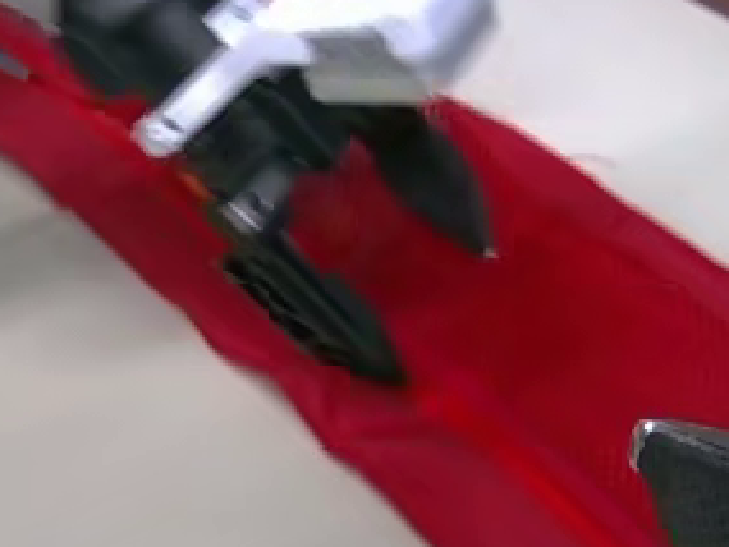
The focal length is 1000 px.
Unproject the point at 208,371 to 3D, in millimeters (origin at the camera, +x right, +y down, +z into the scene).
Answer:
(-52, 33, 331)

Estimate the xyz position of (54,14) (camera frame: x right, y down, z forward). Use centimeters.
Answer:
(-8.8, -7.4, 28.1)

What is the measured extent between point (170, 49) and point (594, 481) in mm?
183

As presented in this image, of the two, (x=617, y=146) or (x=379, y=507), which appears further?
(x=617, y=146)

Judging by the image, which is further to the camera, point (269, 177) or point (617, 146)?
point (617, 146)

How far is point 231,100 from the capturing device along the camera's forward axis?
284 mm

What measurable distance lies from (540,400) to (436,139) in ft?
0.304

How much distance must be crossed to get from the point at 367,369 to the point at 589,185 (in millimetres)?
146

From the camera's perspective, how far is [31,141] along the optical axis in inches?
15.76

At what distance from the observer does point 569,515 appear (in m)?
0.308

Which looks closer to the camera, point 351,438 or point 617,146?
point 351,438

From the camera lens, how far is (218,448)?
310mm

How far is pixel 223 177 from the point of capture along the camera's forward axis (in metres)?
0.293

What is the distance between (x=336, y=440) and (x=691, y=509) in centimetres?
22.5

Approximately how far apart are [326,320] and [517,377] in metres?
0.072

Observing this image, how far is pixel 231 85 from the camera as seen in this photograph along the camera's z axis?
0.277m

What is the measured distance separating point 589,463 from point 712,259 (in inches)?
4.67

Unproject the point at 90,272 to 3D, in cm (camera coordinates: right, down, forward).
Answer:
(-10.0, -0.1, 35.8)

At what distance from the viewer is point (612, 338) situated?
366 millimetres

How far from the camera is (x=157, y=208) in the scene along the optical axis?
1.245ft

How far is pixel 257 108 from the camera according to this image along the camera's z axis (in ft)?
0.941
